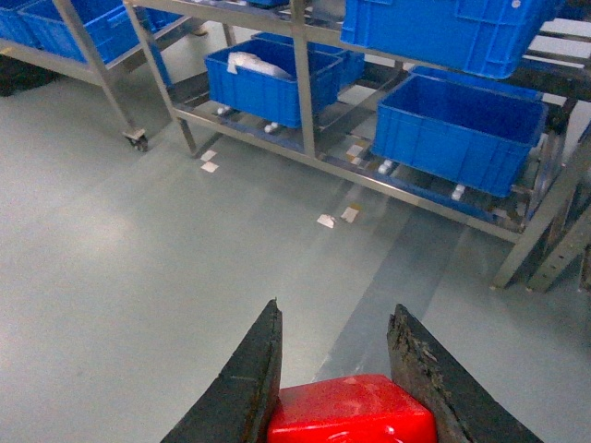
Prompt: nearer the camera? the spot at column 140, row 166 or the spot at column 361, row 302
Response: spot at column 361, row 302

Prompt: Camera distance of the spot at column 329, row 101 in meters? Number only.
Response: 1.42

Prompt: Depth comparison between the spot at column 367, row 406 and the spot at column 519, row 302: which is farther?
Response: spot at column 519, row 302

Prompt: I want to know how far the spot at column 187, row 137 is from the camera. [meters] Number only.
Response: 1.56

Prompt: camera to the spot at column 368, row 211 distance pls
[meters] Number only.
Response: 1.37

